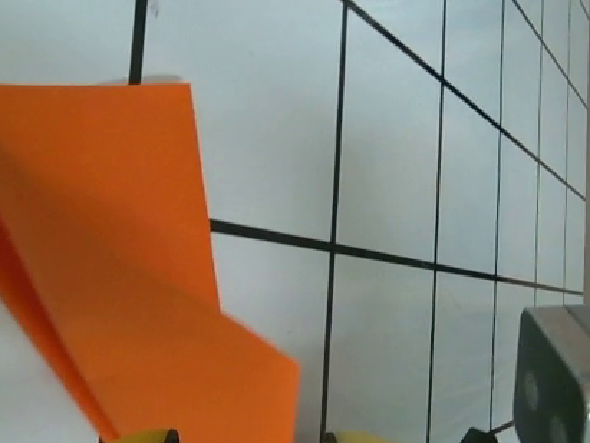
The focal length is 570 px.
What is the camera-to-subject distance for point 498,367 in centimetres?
38.5

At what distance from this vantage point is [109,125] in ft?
0.46

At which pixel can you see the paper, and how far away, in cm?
[104, 232], 13.7 cm

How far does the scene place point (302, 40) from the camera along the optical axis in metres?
0.21

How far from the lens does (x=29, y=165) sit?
12.1 centimetres

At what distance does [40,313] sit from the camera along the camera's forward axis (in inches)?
4.79

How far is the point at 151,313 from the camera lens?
14.3 cm

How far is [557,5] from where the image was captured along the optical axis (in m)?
0.54

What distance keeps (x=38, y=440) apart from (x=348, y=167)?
6.09 inches

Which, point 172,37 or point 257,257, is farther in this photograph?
point 257,257

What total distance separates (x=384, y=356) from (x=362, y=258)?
1.88 inches

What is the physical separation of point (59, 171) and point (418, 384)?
214mm

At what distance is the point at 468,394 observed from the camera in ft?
1.11

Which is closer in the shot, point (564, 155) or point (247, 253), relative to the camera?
point (247, 253)

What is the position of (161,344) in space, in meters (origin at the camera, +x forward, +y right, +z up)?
(0.143, -0.035, -0.032)

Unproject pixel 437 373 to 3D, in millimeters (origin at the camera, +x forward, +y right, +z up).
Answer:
(303, 74, -80)

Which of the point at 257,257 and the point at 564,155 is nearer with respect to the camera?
the point at 257,257

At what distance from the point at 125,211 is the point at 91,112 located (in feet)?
0.08
